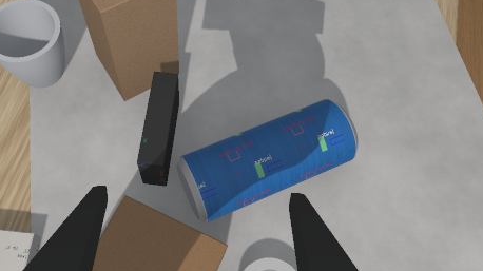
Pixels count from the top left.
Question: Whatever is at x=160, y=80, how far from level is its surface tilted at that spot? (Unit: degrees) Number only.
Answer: 0

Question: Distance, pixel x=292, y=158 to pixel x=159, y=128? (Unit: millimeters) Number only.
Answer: 100

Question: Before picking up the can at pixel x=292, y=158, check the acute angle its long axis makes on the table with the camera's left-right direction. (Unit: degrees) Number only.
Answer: 25

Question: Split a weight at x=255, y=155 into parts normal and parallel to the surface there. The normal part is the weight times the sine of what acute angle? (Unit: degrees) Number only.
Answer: 87

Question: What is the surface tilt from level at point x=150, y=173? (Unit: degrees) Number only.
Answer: 90

